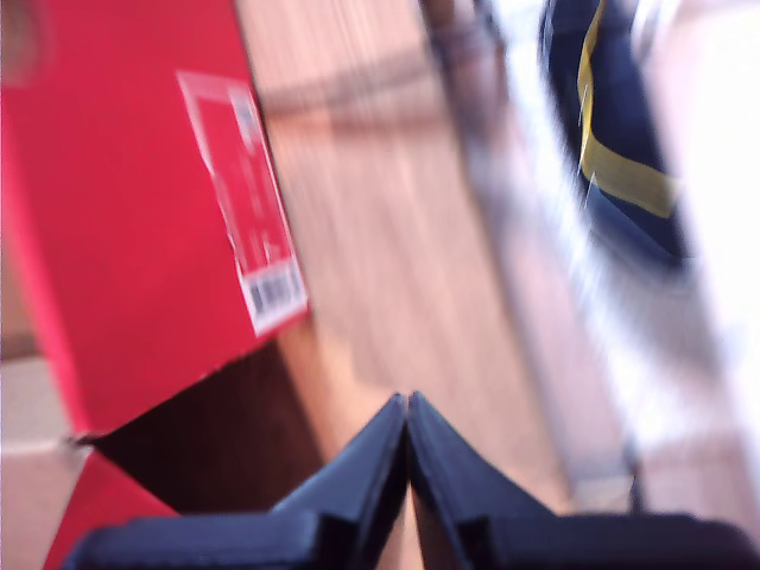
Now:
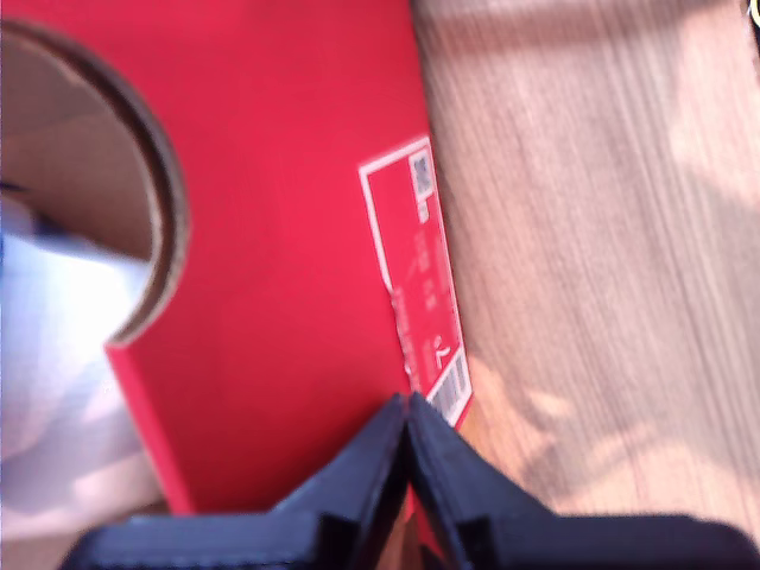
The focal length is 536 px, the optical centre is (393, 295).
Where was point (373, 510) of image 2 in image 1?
on the gripper
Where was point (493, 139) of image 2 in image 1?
[310, 204]
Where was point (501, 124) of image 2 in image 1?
[315, 193]
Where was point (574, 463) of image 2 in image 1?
hidden
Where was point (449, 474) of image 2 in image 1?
on the gripper
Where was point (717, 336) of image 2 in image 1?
[456, 347]
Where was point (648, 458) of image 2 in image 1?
hidden
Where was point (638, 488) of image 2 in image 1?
hidden
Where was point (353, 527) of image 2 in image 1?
on the gripper
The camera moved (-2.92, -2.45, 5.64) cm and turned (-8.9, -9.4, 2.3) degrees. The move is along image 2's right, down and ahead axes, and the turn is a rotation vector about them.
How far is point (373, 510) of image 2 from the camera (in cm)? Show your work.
Match in image 1: it moves with the camera, so can't triangulate
Depth by eye ≈ 8.3 cm
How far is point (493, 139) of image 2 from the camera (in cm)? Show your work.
Match in image 1: (310, 204)
Lens distortion: small
Corrected for the turn = (310, 204) rotated by (8.9, 9.4, -2.3) degrees = (392, 119)
Parallax in x = 392 − 493 = -101 px
Pixels from centre = 392 − 393 = -1 px
Depth = (focal length × move right − pixels from centre × move ahead) ÷ parallax = (536 × (-2.92) − (-1) × 5.64) ÷ (-101) = (-1565.12 − (-5.64)) ÷ (-101) = -1559.48 ÷ (-101) = 15.4 cm
